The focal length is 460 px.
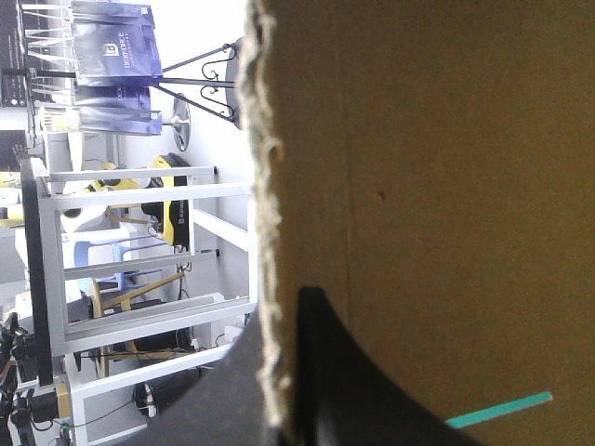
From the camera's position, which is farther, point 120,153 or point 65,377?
point 120,153

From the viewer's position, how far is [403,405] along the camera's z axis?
2.68 inches

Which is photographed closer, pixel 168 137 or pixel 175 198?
pixel 175 198

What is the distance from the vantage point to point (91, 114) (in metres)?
2.267

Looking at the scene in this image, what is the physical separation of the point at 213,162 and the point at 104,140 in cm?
241.6

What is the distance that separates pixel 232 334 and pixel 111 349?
1.153 m

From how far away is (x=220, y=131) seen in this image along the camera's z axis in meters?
2.963

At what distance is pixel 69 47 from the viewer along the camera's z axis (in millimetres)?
2116

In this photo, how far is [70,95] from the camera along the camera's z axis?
7.460 ft

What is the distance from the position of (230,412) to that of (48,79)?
8.232 ft

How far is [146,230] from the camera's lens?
4185mm

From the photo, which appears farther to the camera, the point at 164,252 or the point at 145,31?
the point at 164,252

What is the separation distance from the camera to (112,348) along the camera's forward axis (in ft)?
10.365

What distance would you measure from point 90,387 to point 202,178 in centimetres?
170.7

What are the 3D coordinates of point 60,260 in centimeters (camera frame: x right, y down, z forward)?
(-85.7, 22.3, 170.7)

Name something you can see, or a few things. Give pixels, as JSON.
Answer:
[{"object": "box", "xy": [446, 186]}]

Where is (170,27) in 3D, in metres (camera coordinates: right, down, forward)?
(-0.919, -1.291, 3.454)

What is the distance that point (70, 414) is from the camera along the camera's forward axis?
1768 millimetres
